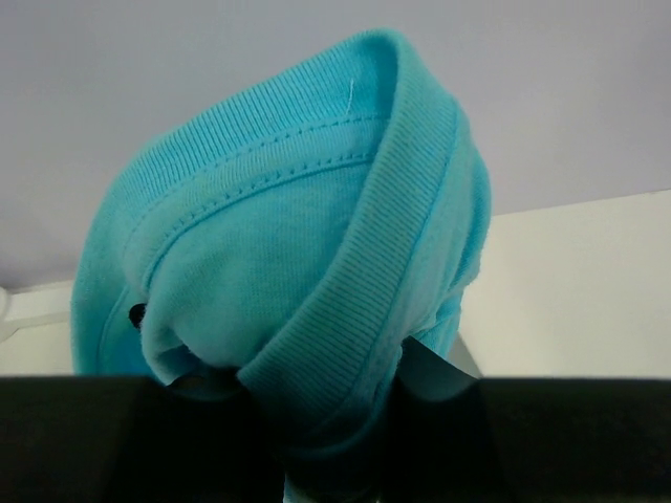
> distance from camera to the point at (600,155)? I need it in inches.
16.9 inches.
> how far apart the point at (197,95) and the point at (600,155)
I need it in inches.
15.8 inches.
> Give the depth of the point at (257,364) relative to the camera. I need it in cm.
7.2 centimetres.
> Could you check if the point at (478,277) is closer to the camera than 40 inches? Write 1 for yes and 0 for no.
1
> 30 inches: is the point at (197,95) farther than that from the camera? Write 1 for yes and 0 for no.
0
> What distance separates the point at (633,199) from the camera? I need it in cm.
49.8 centimetres.
